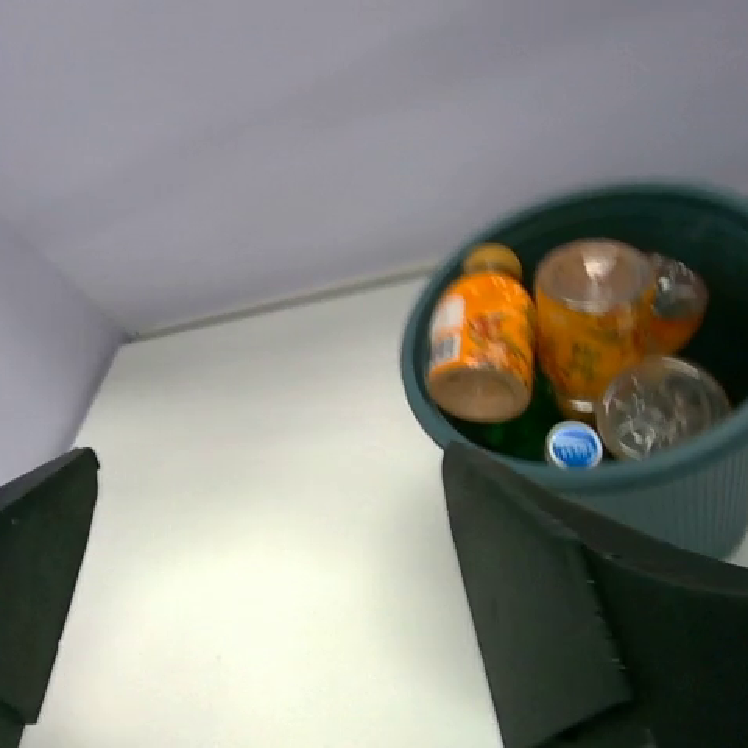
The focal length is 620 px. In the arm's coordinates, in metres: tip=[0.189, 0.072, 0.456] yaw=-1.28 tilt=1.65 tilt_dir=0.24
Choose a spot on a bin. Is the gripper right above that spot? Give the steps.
Bin: pixel (688, 497)
Going straight down, the gripper lands: below the picture
Error right in the picture ≈ 0.110 m
Error up in the picture ≈ 0.098 m
Picture right, in the arm's axes = (cos(yaw), sin(yaw)) = (cos(-1.28), sin(-1.28)) = (0.287, -0.958)
Picture up, in the arm's axes = (-sin(yaw), cos(yaw)) = (0.958, 0.287)
Move = error right × picture right + error up × picture up = 0.110 × (0.287, -0.958) + 0.098 × (0.958, 0.287) = (0.125, -0.077) m
New position = tip + move = (0.189, 0.072) + (0.125, -0.077) = (0.314, -0.005) m
Length of the move = √(0.125² + (-0.077)²) = 0.147 m
Lined up (within 0.02 m)? 0.147 ≥ 0.02, so no
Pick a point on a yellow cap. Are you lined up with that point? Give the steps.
Yellow cap: pixel (486, 256)
Going straight down, the gripper lands: below the picture
Error right in the picture ≈ 0.062 m
Error up in the picture ≈ 0.267 m
Picture right, in the arm's axes = (cos(yaw), sin(yaw)) = (cos(-1.28), sin(-1.28)) = (0.287, -0.958)
Picture up, in the arm's axes = (-sin(yaw), cos(yaw)) = (0.958, 0.287)
Move = error right × picture right + error up × picture up = 0.062 × (0.287, -0.958) + 0.267 × (0.958, 0.287) = (0.274, 0.017) m
New position = tip + move = (0.189, 0.072) + (0.274, 0.017) = (0.463, 0.089) m
Length of the move = √(0.274² + 0.017²) = 0.275 m
Lined up (within 0.02 m)? 0.275 ≥ 0.02, so no
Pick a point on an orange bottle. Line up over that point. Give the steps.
Orange bottle: pixel (480, 370)
Going straight down, the gripper lands: below the picture
Error right in the picture ≈ 0.034 m
Error up in the picture ≈ 0.164 m
Picture right, in the arm's axes = (cos(yaw), sin(yaw)) = (cos(-1.28), sin(-1.28)) = (0.287, -0.958)
Picture up, in the arm's axes = (-sin(yaw), cos(yaw)) = (0.958, 0.287)
Move = error right × picture right + error up × picture up = 0.034 × (0.287, -0.958) + 0.164 × (0.958, 0.287) = (0.167, 0.014) m
New position = tip + move = (0.189, 0.072) + (0.167, 0.014) = (0.356, 0.086) m
Length of the move = √(0.167² + 0.014²) = 0.168 m
Lined up to begin with (within 0.02 m)? 0.168 ≥ 0.02, so no
